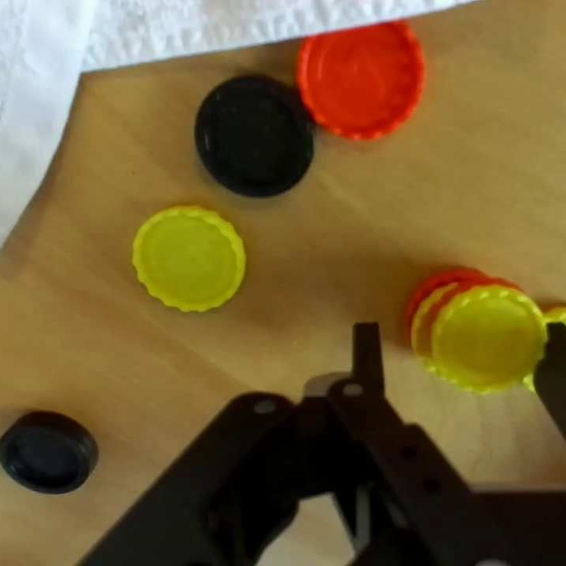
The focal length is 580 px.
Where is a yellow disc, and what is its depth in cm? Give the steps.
Position in the image: (187, 242)
Endpoints: (133, 259), (245, 259)
Apparent size = 245 − 133 = 112 px
True size ≈ 3.2 cm
Distance = focal length × true size ÷ apparent size = 580 × 3.2 ÷ 112 = 16.6 cm
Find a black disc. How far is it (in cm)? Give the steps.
Position in the image: (254, 120)
Endpoints: (254, 75), (254, 196)
Apparent size = 196 − 75 = 121 px
True size ≈ 3.1 cm
Distance = focal length × true size ÷ apparent size = 580 × 3.1 ÷ 121 = 14.9 cm
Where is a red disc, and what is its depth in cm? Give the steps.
Position in the image: (358, 64)
Endpoints: (301, 95), (423, 72)
Apparent size = √((423 − 301)² + (95 − 72)²) = 124 px
True size ≈ 3.1 cm
Distance = focal length × true size ÷ apparent size = 580 × 3.1 ÷ 124 = 14.5 cm
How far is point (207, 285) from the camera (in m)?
0.171
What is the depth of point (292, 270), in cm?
17.3
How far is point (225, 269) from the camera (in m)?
0.169
